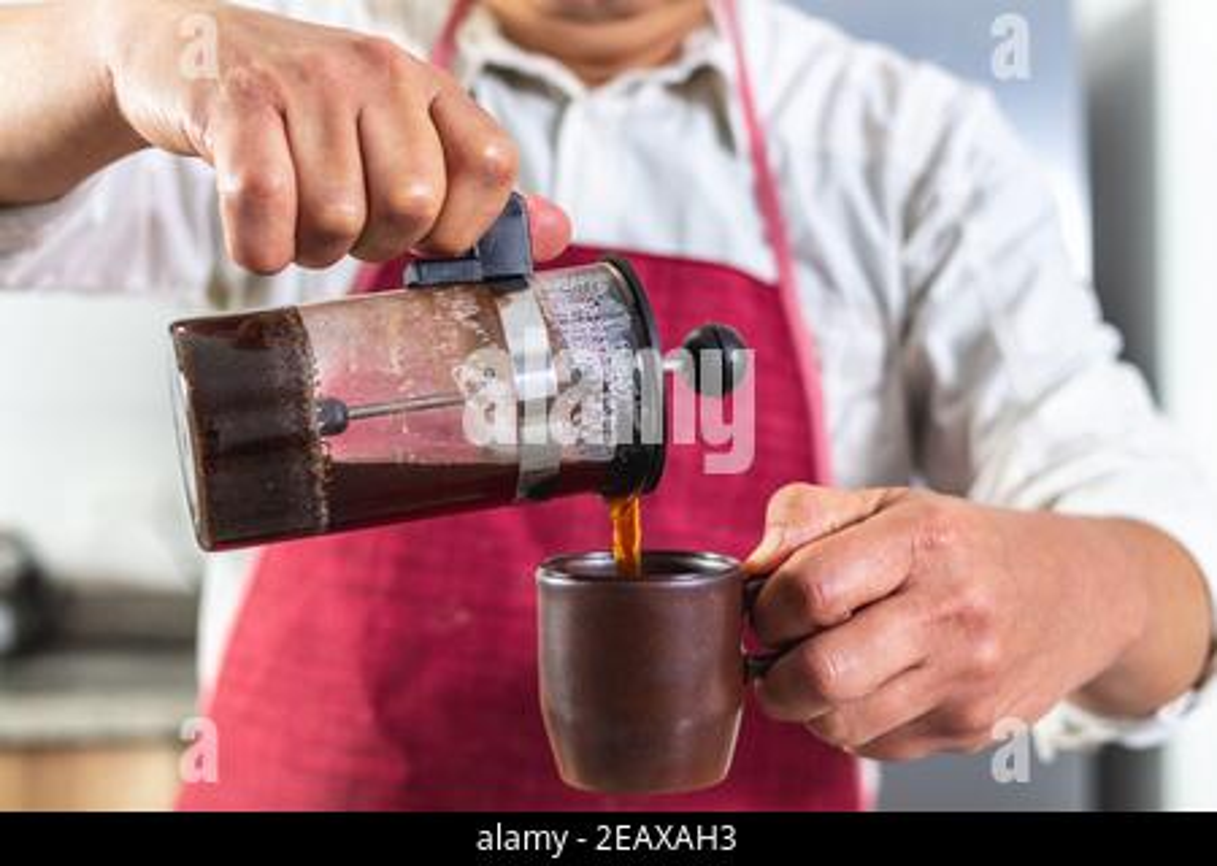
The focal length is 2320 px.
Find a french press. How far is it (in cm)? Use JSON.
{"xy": [431, 396], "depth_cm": 72.6}
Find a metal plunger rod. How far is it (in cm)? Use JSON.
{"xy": [685, 363], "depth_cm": 76.5}
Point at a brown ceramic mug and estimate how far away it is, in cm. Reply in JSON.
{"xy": [645, 669], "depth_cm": 76.1}
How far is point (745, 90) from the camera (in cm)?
114.3
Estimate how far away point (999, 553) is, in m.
0.885
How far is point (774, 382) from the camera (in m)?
1.099
